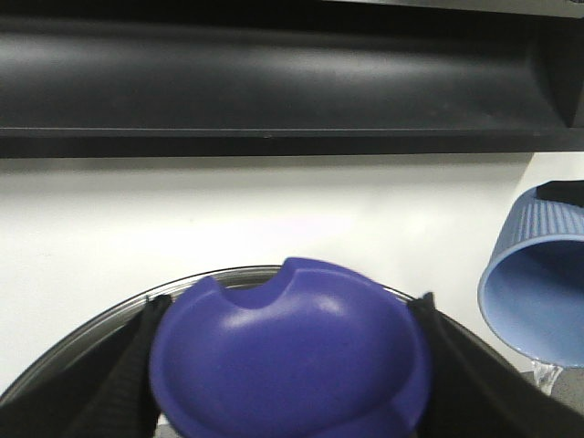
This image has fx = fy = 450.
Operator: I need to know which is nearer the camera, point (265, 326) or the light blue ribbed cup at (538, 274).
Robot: Between point (265, 326) and the light blue ribbed cup at (538, 274), the lens is nearest to point (265, 326).
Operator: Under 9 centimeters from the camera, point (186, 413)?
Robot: Yes.
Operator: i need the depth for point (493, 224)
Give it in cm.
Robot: The camera is separated from point (493, 224) by 51.0 centimeters.
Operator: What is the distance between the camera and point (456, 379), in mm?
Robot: Relative to the camera, point (456, 379) sits at a depth of 68 millimeters.
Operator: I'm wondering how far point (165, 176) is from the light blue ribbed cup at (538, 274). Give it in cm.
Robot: The actual distance between the light blue ribbed cup at (538, 274) and point (165, 176) is close to 30.8 centimeters.
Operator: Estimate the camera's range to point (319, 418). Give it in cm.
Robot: Point (319, 418) lies at roughly 7.4 centimeters from the camera.
